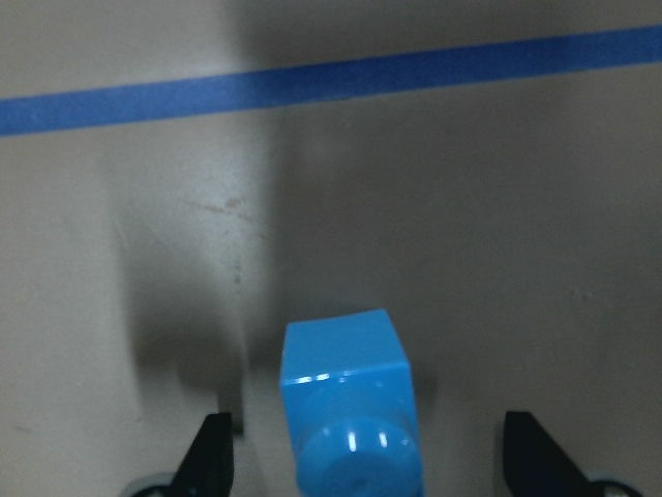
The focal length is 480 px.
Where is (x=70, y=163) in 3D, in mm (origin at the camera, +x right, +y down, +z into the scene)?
(-76, -25, 139)

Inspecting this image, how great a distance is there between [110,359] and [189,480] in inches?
2.36

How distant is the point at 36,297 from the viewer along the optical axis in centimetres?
14.8

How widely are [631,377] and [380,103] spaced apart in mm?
125

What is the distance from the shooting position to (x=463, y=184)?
0.145m

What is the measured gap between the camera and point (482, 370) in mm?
160

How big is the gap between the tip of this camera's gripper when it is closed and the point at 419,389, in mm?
20

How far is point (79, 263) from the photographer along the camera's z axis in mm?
146

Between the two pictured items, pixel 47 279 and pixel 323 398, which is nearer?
pixel 323 398

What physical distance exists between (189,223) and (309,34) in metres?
0.064

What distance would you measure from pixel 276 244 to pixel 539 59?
9.4cm

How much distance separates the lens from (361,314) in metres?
0.148

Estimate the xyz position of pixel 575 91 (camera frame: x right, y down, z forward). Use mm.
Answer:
(71, -46, 140)

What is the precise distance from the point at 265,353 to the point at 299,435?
4.2 centimetres

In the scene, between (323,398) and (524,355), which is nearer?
(323,398)

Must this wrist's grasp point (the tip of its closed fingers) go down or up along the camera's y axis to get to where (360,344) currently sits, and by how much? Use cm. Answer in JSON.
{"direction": "up", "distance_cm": 3.2}

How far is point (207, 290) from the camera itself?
149mm

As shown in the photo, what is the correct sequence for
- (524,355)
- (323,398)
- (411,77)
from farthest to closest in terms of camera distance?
(524,355)
(411,77)
(323,398)

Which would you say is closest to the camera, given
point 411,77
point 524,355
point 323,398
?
point 323,398

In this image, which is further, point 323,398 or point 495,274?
point 495,274

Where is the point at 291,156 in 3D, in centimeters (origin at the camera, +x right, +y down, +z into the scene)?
(-1.3, -2.8, 14.1)

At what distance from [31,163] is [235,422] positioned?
0.102 m

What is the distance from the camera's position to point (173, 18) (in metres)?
0.131

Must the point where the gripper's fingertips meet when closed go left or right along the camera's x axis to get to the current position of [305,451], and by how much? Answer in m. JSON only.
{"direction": "left", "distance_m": 0.019}

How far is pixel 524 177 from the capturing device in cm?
14.5

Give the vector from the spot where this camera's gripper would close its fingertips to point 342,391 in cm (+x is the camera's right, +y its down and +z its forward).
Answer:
(-1.0, -2.3, -4.3)

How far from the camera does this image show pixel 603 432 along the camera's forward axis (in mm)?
167
